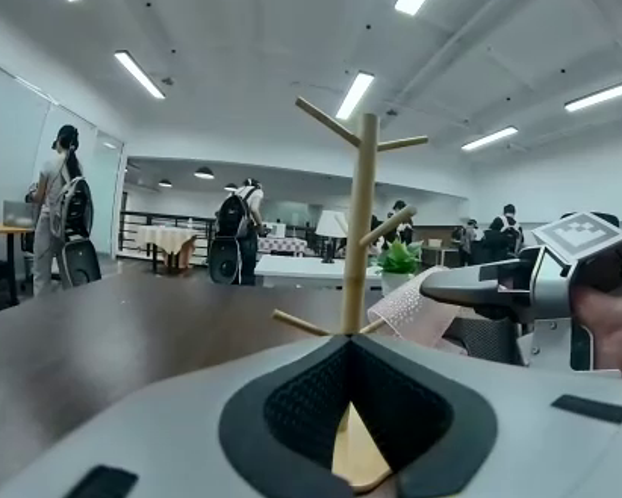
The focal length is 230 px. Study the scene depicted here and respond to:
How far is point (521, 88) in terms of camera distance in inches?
82.69

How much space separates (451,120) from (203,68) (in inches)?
185.16

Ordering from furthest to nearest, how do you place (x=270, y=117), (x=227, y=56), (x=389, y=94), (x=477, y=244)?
(x=270, y=117)
(x=389, y=94)
(x=227, y=56)
(x=477, y=244)

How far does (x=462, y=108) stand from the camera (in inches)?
123.59

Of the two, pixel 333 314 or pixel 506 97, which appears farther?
pixel 506 97

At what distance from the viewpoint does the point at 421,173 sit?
4.860 meters

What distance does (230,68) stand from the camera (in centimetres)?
316.7

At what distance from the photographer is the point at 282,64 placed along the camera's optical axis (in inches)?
119.20

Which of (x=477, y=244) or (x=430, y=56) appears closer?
(x=477, y=244)

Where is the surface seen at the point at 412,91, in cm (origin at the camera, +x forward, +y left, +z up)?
(303.7, -164.0, 262.5)

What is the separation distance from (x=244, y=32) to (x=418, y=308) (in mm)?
3907

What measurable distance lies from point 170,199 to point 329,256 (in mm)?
5558

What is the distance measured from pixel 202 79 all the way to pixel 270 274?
435.0 cm

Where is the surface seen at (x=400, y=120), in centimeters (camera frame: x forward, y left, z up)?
(407.9, -182.5, 269.1)

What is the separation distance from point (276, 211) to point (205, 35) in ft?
13.341

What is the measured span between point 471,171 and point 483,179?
53.9cm

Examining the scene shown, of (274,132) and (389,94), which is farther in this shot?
(274,132)

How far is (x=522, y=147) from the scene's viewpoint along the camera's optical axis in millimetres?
3365

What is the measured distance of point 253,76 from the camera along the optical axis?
3.365 m

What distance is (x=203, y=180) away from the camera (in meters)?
5.466

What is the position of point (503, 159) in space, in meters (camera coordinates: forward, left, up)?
(3.952, -4.444, 2.024)

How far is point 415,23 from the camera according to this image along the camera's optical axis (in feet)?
5.896

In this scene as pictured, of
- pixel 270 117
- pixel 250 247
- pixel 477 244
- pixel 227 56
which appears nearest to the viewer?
pixel 477 244
